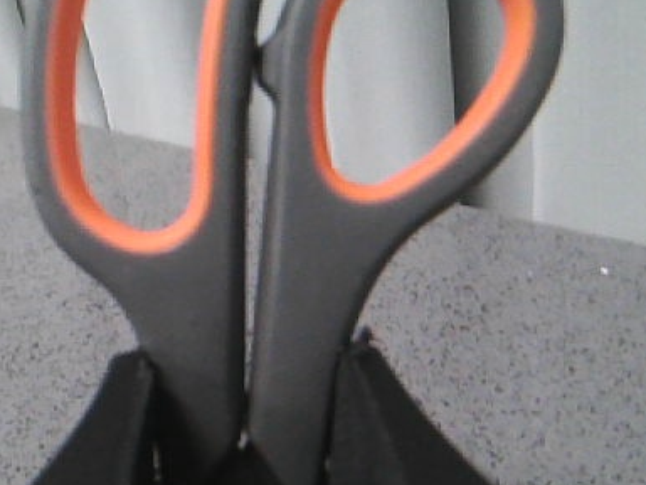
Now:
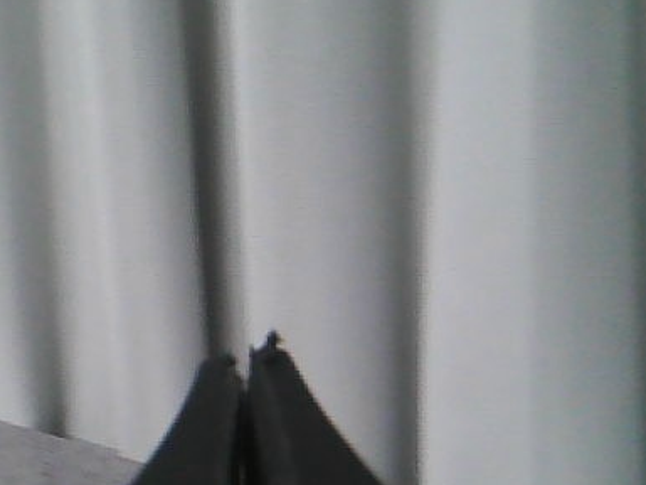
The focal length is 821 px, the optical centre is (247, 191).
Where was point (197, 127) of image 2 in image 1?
out of view
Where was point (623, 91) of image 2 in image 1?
out of view
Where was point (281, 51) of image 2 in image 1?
out of view
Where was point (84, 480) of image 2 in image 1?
hidden
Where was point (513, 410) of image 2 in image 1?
out of view
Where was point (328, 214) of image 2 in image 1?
out of view
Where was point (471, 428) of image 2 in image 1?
out of view
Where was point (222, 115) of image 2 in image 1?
out of view
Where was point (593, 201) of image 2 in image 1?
out of view
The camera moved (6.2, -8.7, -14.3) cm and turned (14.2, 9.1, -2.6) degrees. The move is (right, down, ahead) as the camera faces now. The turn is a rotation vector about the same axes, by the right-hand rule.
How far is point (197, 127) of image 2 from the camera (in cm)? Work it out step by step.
Same point in image 1: out of view, so can't triangulate
Depth by eye ~ 55.7 cm
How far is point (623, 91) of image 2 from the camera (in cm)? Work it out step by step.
Same point in image 1: out of view, so can't triangulate
Depth by eye ~ 40.8 cm
